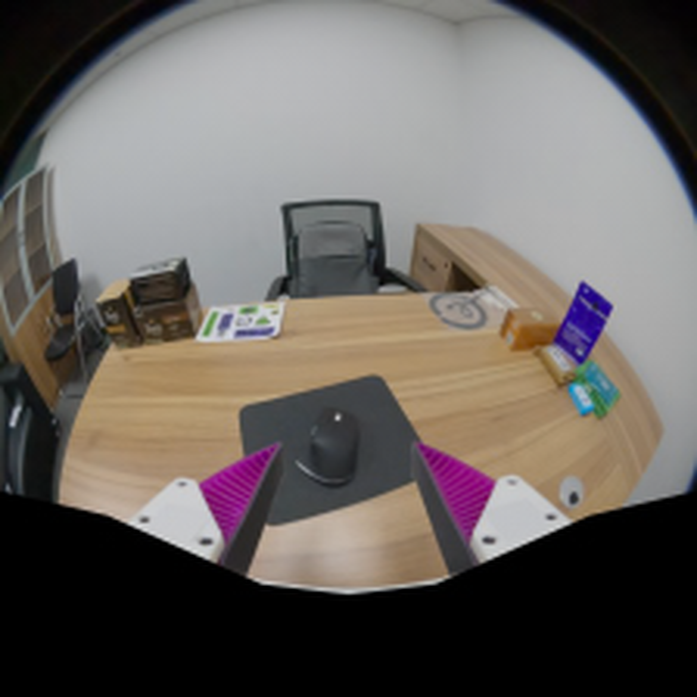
If the purple card at pixel <577, 334> and the black mouse at pixel <334, 437> were towed in a line straight toward the camera, would the purple card at pixel <577, 334> be in front? -> no
Would moving the black mouse at pixel <334, 437> a bit to the right, as the camera sees it, bring it sideways closer to the purple card at pixel <577, 334>? -> yes
If you stood facing the lens, would the black mouse at pixel <334, 437> be on your right compared to the purple card at pixel <577, 334>? -> yes
